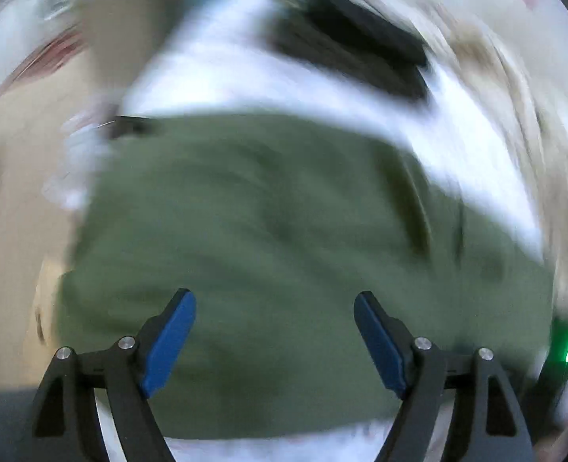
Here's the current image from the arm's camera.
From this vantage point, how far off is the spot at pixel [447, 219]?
25.5 centimeters
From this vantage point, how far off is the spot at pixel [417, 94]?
34.6 centimeters
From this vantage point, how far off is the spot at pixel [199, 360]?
14.5 centimeters
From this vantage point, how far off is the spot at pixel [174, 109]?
21.5 centimeters
